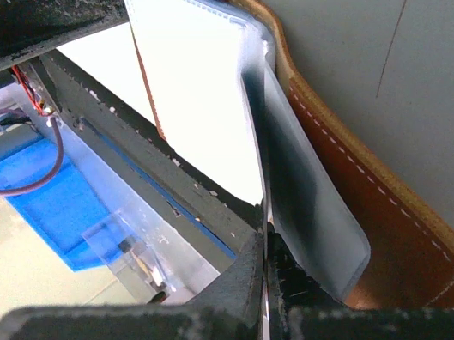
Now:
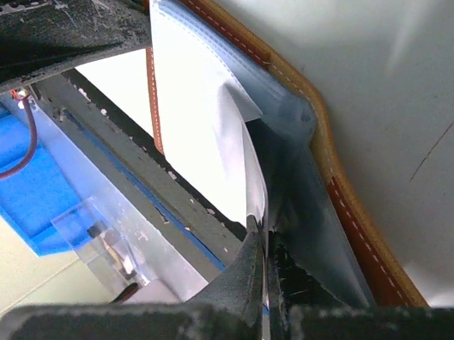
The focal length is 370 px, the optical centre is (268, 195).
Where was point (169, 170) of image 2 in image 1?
[173, 157]
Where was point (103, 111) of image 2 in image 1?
[112, 109]
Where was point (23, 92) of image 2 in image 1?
[48, 108]
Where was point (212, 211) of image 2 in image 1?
[215, 193]
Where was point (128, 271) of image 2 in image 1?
[158, 283]
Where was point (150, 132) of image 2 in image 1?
[152, 120]
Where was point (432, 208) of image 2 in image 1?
[403, 124]
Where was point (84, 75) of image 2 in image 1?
[92, 75]
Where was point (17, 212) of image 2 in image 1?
[52, 229]
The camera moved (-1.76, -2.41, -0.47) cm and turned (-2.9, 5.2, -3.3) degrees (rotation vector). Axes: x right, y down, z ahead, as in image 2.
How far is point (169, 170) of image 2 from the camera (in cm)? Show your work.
Match in image 1: (173, 157)
Lens distortion: small
Corrected for the turn = (173, 157) rotated by (2.9, -5.2, 3.3) degrees = (138, 130)
Shift in y = 130 - 170 = -40 px
Pixels from centre = 130 - 195 = -65 px
Depth = (focal length · move down - pixels from centre · move ahead) / shift = (370 · (-2.41) - (-65) · (-0.47)) / (-40) = (-891.7 - 30.55) / (-40) = -922.25 / (-40) = 23.1 cm
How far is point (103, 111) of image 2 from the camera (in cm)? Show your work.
Match in image 1: (112, 109)
Lens distortion: small
Corrected for the turn = (112, 109) rotated by (2.9, -5.2, 3.3) degrees = (74, 74)
Shift in y = 74 - 111 = -37 px
Pixels from centre = 74 - 195 = -121 px
Depth = (focal length · move down - pixels from centre · move ahead) / shift = (370 · (-2.41) - (-121) · (-0.47)) / (-37) = (-891.7 - 56.87) / (-37) = -948.57 / (-37) = 25.6 cm
